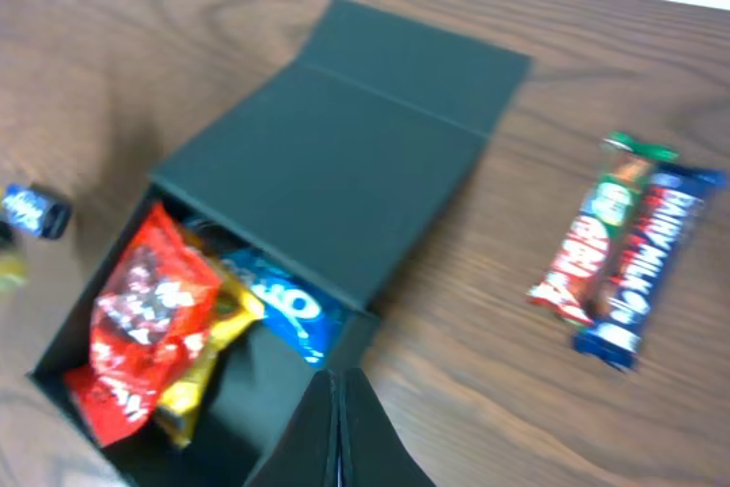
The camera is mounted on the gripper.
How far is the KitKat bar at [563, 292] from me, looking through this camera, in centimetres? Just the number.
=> 29.0
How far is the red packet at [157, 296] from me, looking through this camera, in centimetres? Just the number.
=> 31.2
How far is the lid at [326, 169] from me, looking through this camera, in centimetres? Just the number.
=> 33.2
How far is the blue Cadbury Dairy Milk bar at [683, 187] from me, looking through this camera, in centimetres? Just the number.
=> 28.4
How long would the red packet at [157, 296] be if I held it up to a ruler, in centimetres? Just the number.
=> 13.9
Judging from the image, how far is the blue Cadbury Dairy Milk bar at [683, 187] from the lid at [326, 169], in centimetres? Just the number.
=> 24.0
